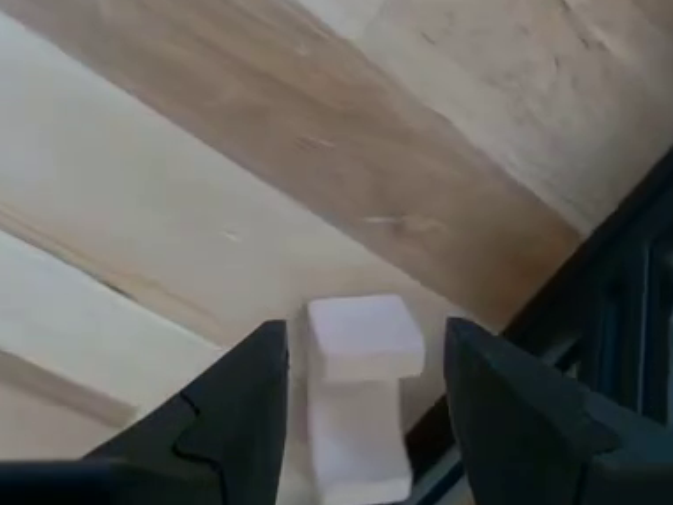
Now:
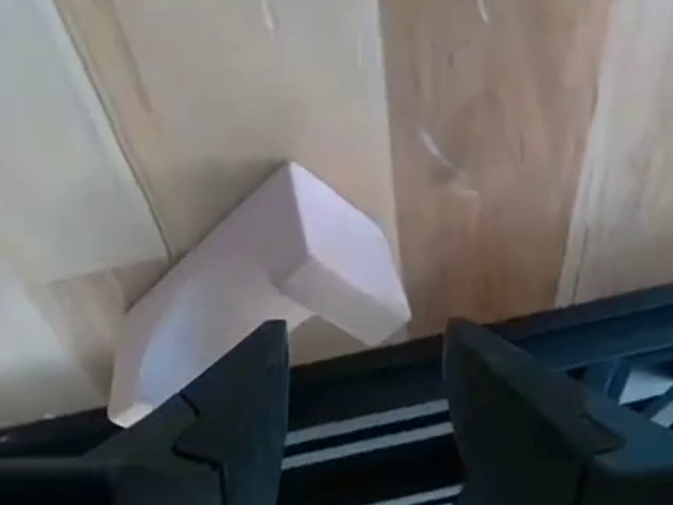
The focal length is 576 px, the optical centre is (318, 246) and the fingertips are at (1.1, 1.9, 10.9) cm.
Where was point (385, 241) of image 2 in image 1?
[401, 298]
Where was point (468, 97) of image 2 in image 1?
[367, 182]
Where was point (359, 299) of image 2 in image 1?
[372, 360]
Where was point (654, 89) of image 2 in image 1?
[475, 82]
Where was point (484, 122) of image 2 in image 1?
[394, 185]
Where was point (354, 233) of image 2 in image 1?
[364, 316]
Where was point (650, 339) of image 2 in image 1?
[660, 212]
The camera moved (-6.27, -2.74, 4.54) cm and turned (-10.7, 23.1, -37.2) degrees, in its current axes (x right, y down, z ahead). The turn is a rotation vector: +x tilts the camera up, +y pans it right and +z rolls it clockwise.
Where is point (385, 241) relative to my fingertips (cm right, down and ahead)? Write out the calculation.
Match in image 1: (401, 298)
Lens distortion: small
Corrected for the turn = (401, 298) rotated by (10.7, -23.1, 37.2) degrees = (165, 161)
Shift in x = 165 - 385 = -220 px
Pixels from centre = 165 - 318 = -153 px
Depth = (focal length * move right - pixels from centre * move ahead) / shift = (576 * (-6.27) - (-153) * 4.54) / (-220) = (-3611.52 - (-694.62)) / (-220) = -2916.9 / (-220) = 13.3 cm
Right of the camera = (x - centre x) * depth / focal length = (385 - 318) * 13.3 / 576 = 1.5 cm
Down from the camera = (y - centre y) * depth / focal length = (241 - 246) * 13.3 / 576 = -0.1 cm
Offset = (right, down, depth) - fingertips = (1.5, -0.1, 13.3) - (1.1, 1.9, 10.9) = (0.4, -2.0, 2.4) cm
Between the fingers? no
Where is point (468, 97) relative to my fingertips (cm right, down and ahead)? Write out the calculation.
Match in image 1: (367, 182)
Lens distortion: small
Corrected for the turn = (367, 182) rotated by (10.7, -23.1, 37.2) degrees = (210, 42)
Shift in x = 210 - 468 = -258 px
Pixels from centre = 210 - 318 = -108 px
Depth = (focal length * move right - pixels from centre * move ahead) / shift = (576 * (-6.27) - (-108) * 4.54) / (-258) = (-3611.52 - (-490.32)) / (-258) = -3121.2 / (-258) = 12.1 cm
Right of the camera = (x - centre x) * depth / focal length = (468 - 318) * 12.1 / 576 = 3.2 cm
Down from the camera = (y - centre y) * depth / focal length = (97 - 246) * 12.1 / 576 = -3.1 cm
Offset = (right, down, depth) - fingertips = (3.2, -3.1, 12.1) - (1.1, 1.9, 10.9) = (2.1, -5.0, 1.2) cm
Between the fingers? no
